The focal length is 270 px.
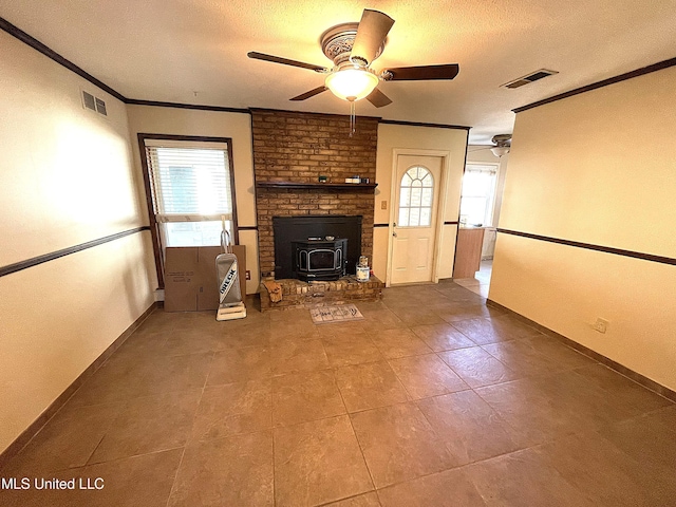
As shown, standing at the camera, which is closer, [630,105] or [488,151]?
[630,105]

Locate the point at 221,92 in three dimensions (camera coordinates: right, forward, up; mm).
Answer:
(-1153, 2646, 1592)

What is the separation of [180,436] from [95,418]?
0.64 meters

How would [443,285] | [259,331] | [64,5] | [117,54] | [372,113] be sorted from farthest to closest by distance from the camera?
[443,285] → [372,113] → [259,331] → [117,54] → [64,5]

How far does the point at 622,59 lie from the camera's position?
1906 mm

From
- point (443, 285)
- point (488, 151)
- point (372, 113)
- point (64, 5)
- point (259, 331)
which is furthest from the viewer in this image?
point (488, 151)

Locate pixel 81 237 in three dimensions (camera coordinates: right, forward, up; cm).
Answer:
(-203, 212, 13)

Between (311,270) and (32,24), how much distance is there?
2897mm

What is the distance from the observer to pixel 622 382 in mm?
2131

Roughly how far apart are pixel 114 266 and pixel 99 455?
168cm

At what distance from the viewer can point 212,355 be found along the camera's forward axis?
2.40m

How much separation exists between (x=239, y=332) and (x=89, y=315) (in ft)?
3.97

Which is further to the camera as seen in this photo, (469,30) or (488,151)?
(488,151)

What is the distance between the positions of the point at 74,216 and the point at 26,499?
1.73m

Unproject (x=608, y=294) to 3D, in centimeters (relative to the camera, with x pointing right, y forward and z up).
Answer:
(233, 230, -35)

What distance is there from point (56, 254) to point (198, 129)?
6.35 feet

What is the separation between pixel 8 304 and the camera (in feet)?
4.93

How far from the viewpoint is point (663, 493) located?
4.39 feet

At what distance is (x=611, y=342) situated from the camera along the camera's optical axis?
2.31 meters

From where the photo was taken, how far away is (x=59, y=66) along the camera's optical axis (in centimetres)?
196

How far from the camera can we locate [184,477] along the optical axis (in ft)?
4.50

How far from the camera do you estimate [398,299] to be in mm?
3727

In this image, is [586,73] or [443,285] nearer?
[586,73]
